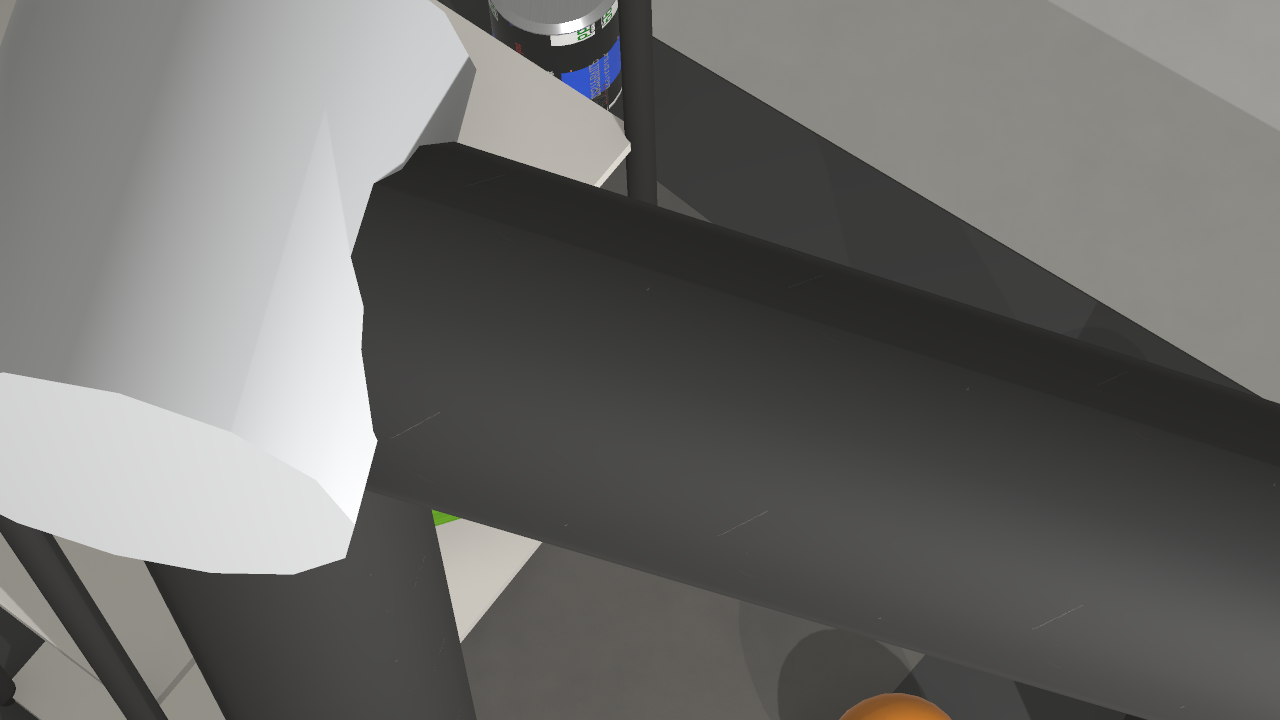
<question>What is the distance between point [19, 666] and point [455, 568], measured point to point? In metres, please. Use a full sentence.</question>
<answer>A string stretched from point [19, 666] to point [455, 568] would measure 0.23 metres.</answer>
<question>How far does point [213, 556] lie from the point of view of this shot? In metres, please. Use a full sentence.</question>
<answer>By my estimate, point [213, 556] is 0.62 metres from the camera.</answer>
<question>Estimate depth: point [455, 568]. In metres, please. Use a full sentence.</question>
<answer>The distance from the camera to point [455, 568] is 1.40 metres.</answer>
<question>Please compare point [531, 551] and point [1, 269] and say which is nearer to the camera. Use a full sentence.</question>
<answer>Comparing point [531, 551] with point [1, 269], the nearer to the camera is point [1, 269].</answer>
<question>Let me know the depth of point [5, 683]. In metres, please. Use a full sentence.</question>
<answer>By my estimate, point [5, 683] is 1.36 metres from the camera.</answer>
<question>Guess how far point [757, 200] is from the lens. In metres, please. Use a full sentence.</question>
<answer>The z-distance from the camera to point [757, 200] is 1.50 metres.</answer>
